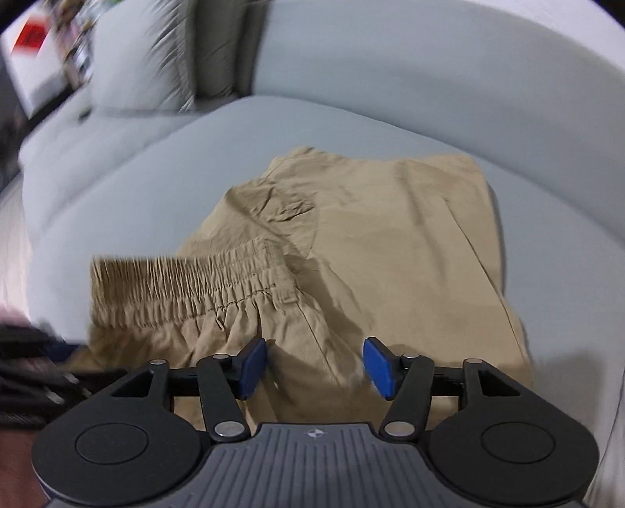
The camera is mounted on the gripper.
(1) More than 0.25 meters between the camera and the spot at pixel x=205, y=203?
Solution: yes
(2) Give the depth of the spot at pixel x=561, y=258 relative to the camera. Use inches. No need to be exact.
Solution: I'd estimate 9 inches.
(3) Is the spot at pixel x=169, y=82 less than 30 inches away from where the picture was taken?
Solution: yes
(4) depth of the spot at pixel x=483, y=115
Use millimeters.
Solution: 342 millimeters from the camera.
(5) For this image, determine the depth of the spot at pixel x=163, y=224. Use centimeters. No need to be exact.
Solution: Roughly 30 centimeters from the viewpoint.
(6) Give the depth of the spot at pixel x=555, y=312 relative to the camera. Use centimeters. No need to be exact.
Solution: Maybe 19 centimeters.
